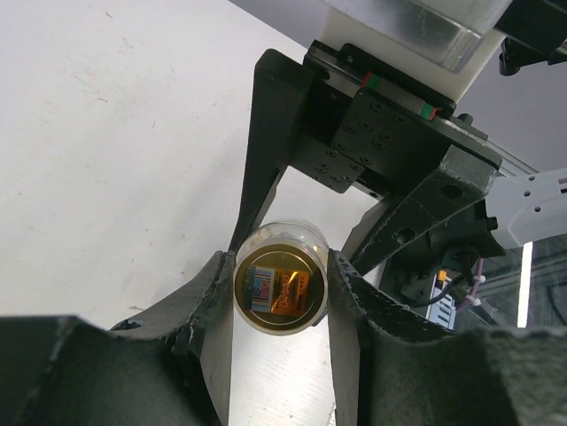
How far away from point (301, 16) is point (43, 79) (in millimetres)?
407

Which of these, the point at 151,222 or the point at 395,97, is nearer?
the point at 395,97

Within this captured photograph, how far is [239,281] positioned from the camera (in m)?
0.122

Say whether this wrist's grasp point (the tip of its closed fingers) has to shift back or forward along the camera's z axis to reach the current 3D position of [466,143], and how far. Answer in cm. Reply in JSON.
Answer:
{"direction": "back", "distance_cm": 2.0}

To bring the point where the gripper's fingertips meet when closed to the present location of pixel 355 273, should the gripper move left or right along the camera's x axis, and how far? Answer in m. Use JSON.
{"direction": "right", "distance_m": 0.023}

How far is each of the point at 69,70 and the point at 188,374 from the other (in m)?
0.496

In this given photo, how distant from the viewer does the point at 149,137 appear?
43.1 cm

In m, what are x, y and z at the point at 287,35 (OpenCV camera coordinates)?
(0.006, -0.324, 0.621)

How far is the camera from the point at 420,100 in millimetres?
132

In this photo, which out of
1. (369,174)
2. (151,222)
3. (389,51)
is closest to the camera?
(389,51)

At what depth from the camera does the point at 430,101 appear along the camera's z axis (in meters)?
0.133

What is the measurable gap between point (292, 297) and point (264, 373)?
0.859 feet

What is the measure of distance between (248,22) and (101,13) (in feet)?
0.713

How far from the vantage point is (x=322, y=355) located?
0.391 meters

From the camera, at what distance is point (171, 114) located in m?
0.453

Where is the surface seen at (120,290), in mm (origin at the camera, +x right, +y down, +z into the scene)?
(-168, 76, 354)

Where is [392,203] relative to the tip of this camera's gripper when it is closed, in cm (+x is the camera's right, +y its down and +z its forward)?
(4.8, -2.4, 0.6)

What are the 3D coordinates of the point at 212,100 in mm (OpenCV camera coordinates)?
(-100, -161, 482)

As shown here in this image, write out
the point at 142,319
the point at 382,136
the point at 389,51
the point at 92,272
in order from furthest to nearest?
the point at 92,272 > the point at 382,136 > the point at 389,51 > the point at 142,319

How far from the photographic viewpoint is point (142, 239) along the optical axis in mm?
380

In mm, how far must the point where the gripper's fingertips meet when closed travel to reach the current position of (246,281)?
20

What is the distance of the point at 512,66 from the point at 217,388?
19.5cm

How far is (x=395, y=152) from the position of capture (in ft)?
0.500

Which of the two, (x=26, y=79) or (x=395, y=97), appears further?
(x=26, y=79)

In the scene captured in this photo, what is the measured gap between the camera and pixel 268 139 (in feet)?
0.504

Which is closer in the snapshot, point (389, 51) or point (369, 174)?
point (389, 51)

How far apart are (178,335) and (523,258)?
64.5cm
